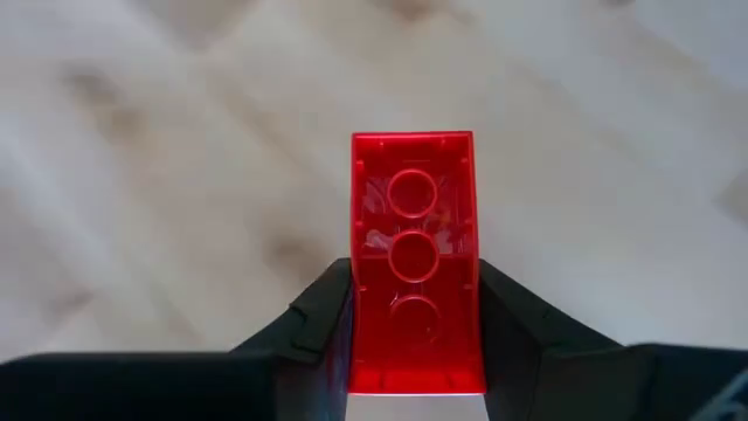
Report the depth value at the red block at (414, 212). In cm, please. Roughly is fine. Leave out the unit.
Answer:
9
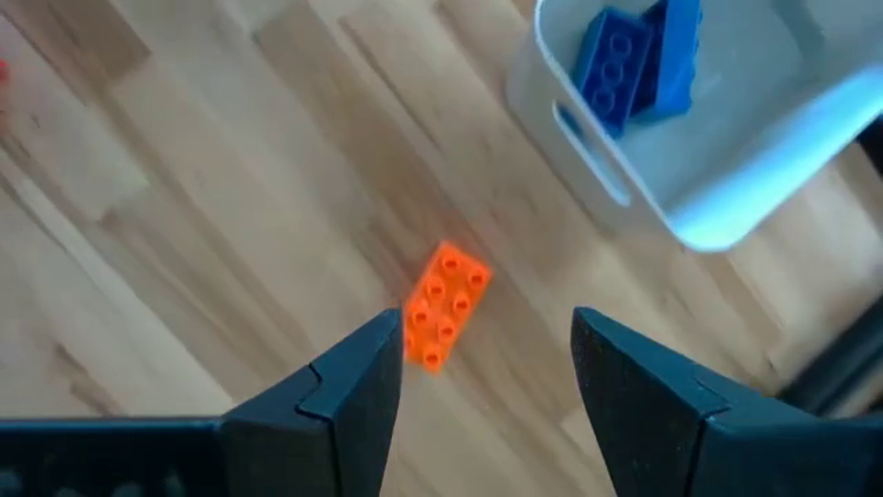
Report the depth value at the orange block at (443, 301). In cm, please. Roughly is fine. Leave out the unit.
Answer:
24
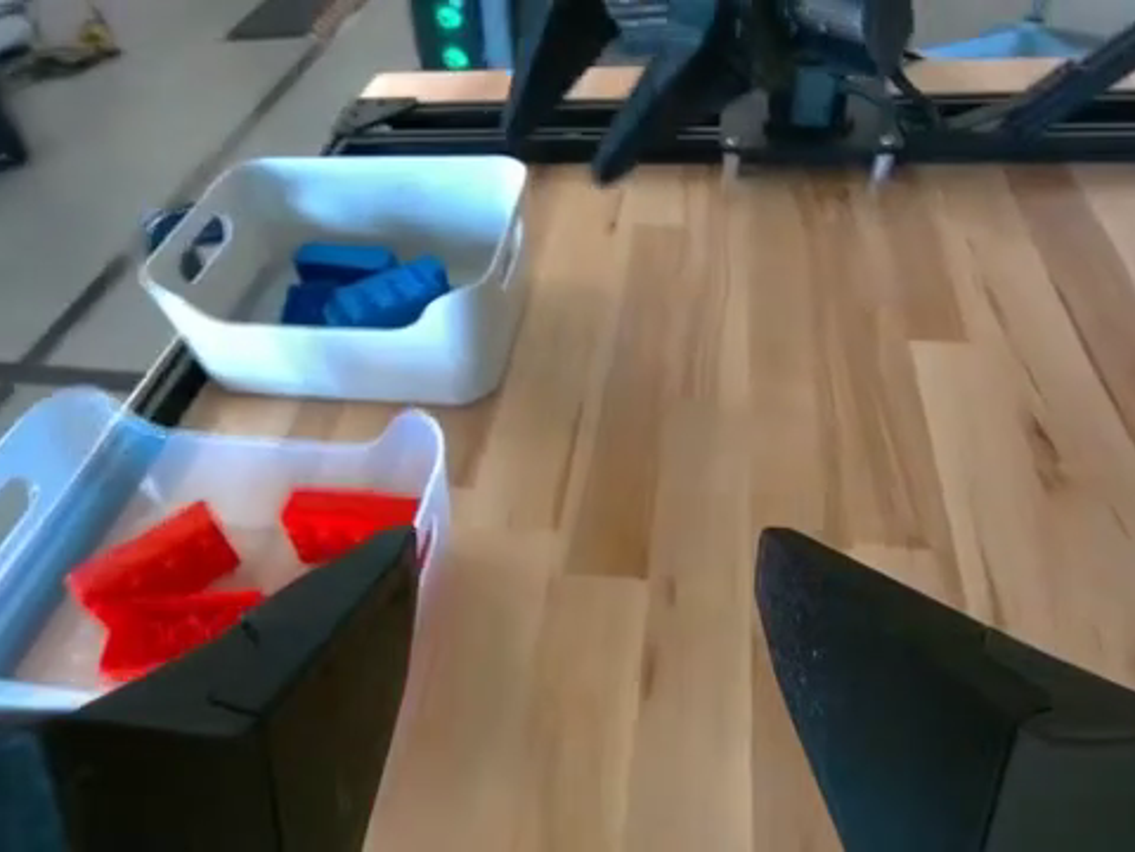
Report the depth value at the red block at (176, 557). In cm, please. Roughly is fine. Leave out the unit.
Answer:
33
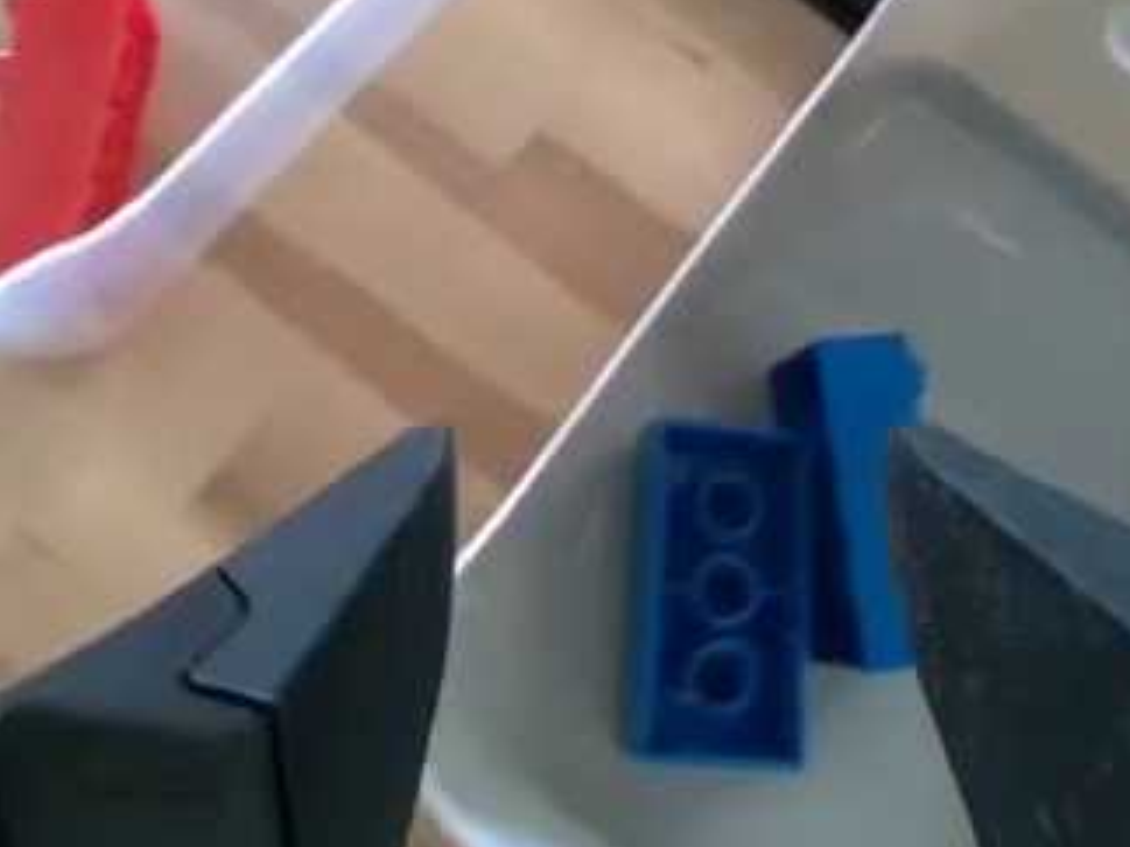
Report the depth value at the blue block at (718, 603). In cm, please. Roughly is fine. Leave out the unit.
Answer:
22
